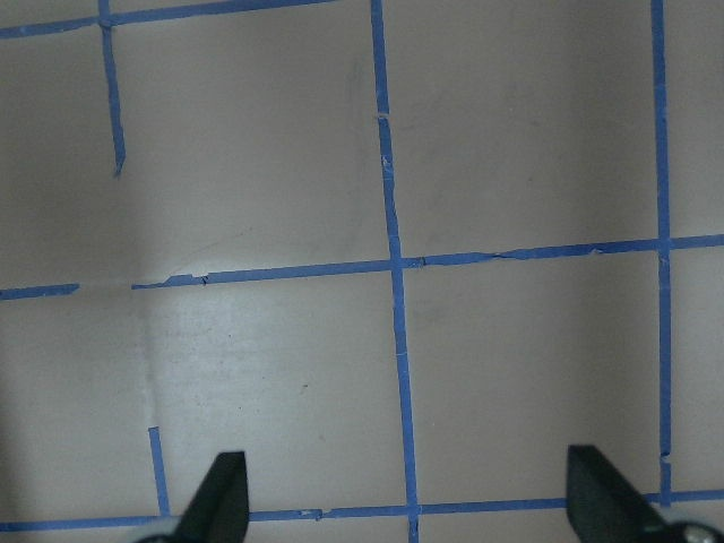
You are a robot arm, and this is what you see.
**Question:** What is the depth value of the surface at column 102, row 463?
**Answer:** 20.5 in

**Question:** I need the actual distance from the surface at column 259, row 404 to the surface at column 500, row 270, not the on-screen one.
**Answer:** 10.2 in

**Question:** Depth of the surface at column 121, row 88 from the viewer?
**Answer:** 18.7 in

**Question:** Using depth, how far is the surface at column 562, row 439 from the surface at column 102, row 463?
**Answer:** 17.6 in

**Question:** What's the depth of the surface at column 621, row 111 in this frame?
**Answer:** 17.9 in

